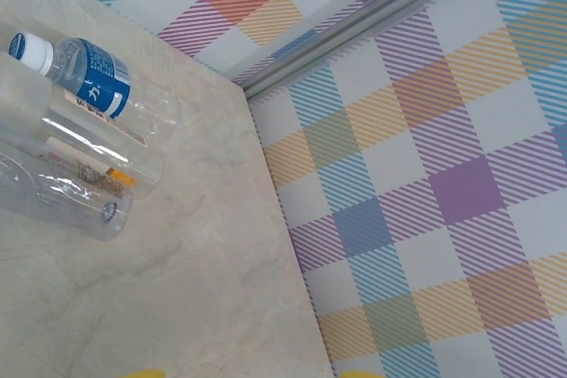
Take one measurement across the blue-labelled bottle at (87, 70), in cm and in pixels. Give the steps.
True span ≈ 15.4 cm
Edges: (24, 32), (175, 125)
Apparent span = √((175 − 24)² + (125 − 32)²) = 177 px
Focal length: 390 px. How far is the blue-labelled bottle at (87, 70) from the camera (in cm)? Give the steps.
Distance = focal length × true span ÷ apparent span = 390 × 15.4 ÷ 177 = 33.9 cm
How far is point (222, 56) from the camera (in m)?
0.672
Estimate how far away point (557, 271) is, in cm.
56.9
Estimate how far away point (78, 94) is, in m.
0.331
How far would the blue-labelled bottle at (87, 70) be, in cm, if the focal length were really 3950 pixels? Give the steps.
Distance = focal length × true span ÷ apparent span = 3950 × 15.4 ÷ 177 = 343.7 cm
